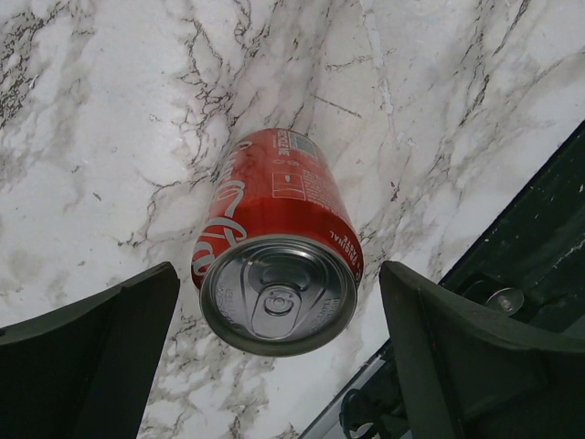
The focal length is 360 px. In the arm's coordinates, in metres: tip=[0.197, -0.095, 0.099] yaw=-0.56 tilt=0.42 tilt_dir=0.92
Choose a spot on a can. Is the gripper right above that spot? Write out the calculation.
Can: at (277, 264)
Spot straight below the gripper: (278, 268)
Gap right in the picture ≈ 0.000 m
Gap up in the picture ≈ 0.019 m
Picture right, in the arm's axes = (cos(yaw), sin(yaw)) = (cos(-0.56), sin(-0.56)) = (0.847, -0.531)
Picture up, in the arm's axes = (-sin(yaw), cos(yaw)) = (0.531, 0.847)
Move = gap right × picture right + gap up × picture up = 0.000 × (0.847, -0.531) + 0.019 × (0.531, 0.847) = (0.010, 0.016) m
Target = tip + move = (0.197, -0.095) + (0.010, 0.016) = (0.207, -0.079) m
Distance to move = √(0.010² + 0.016²) = 0.019 m
Lined up (within 0.02 m)? 0.019 < 0.02, so yes
